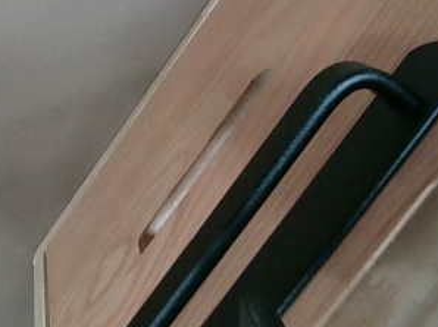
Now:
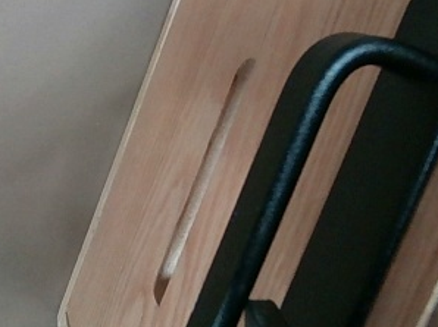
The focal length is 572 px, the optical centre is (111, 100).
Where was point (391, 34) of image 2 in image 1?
[391, 71]
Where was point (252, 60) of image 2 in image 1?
[269, 71]
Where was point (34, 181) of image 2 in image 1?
[46, 130]
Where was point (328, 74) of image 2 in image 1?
[336, 90]
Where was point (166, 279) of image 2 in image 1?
[152, 234]
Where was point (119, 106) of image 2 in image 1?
[137, 84]
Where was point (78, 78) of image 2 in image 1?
[108, 51]
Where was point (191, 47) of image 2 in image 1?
[217, 49]
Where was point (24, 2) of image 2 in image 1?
out of view
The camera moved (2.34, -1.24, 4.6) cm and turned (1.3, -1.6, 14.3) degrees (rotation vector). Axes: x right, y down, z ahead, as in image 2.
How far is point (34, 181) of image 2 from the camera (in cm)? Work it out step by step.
Match in image 1: (46, 130)
Lens distortion: small
With the camera's turn undone = (46, 130) rotated by (-1.3, 1.6, -14.3) degrees = (73, 156)
Disparity in x = 73 - 34 = 39 px
Pixels from centre = 73 - 111 = -38 px
Depth = (focal length * move right - pixels from centre * move ahead) / disparity = (572 * 2.34 - (-38) * 4.6) / 39 = (1338.48 - (-174.8)) / 39 = 1513.28 / 39 = 38.8 cm
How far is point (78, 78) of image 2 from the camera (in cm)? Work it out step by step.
Match in image 1: (108, 51)
Lens distortion: small
With the camera's turn undone = (108, 51) rotated by (-1.3, 1.6, -14.3) degrees = (113, 64)
Disparity in x = 113 - 78 = 35 px
Pixels from centre = 113 - 111 = 2 px
Depth = (focal length * move right - pixels from centre * move ahead) / disparity = (572 * 2.34 - 2 * 4.6) / 35 = (1338.48 - 9.2) / 35 = 1329.28 / 35 = 38.0 cm
